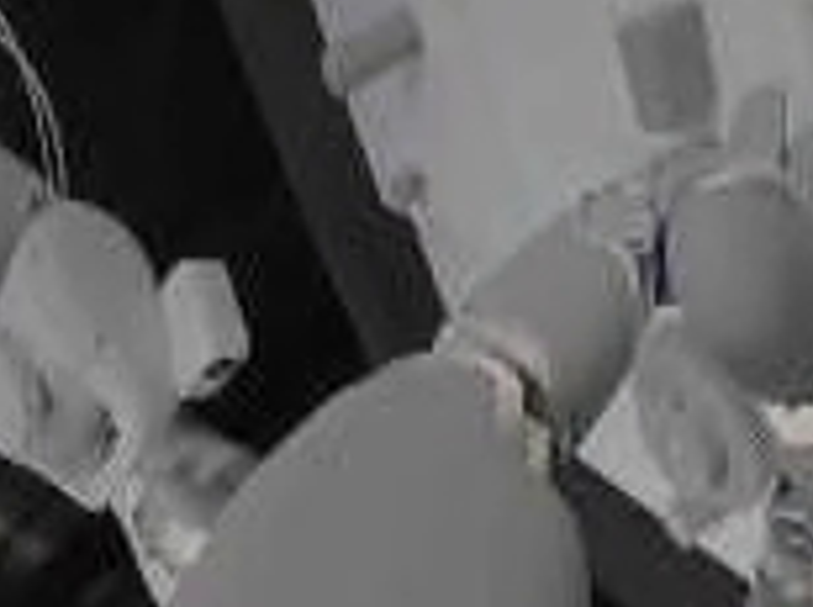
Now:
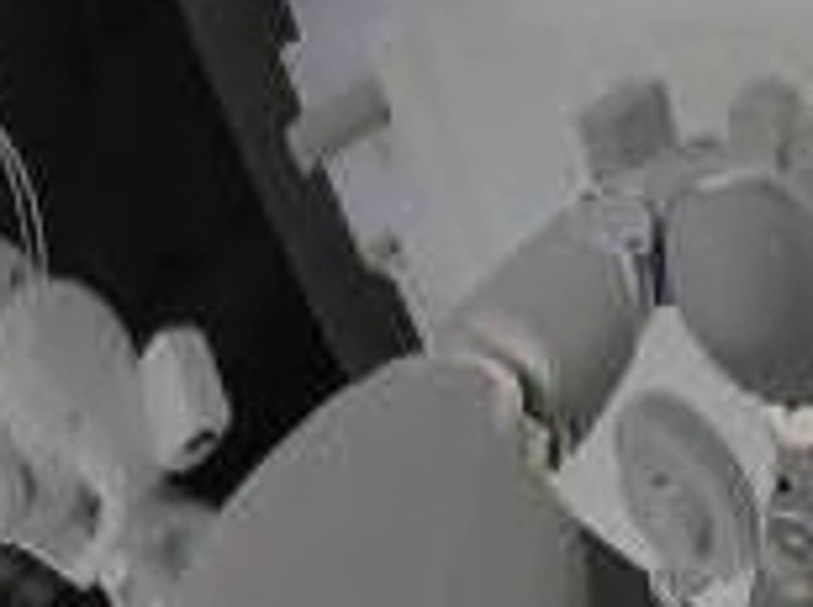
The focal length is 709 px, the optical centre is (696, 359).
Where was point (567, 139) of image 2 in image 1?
[606, 56]
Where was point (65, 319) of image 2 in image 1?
[88, 245]
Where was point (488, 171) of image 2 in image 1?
[518, 100]
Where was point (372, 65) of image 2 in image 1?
out of view
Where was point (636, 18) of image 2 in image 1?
out of view
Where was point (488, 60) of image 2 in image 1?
out of view
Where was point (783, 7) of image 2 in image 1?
out of view
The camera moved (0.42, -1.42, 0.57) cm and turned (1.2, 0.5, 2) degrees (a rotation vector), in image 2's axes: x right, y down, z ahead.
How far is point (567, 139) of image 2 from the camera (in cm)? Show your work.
Same point in image 1: (606, 56)
Lens distortion: too large to triangulate
Estimated depth ≈ 18.8 cm
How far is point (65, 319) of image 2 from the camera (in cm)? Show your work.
Same point in image 1: (88, 245)
Lens distortion: too large to triangulate
Estimated depth ≈ 27.2 cm
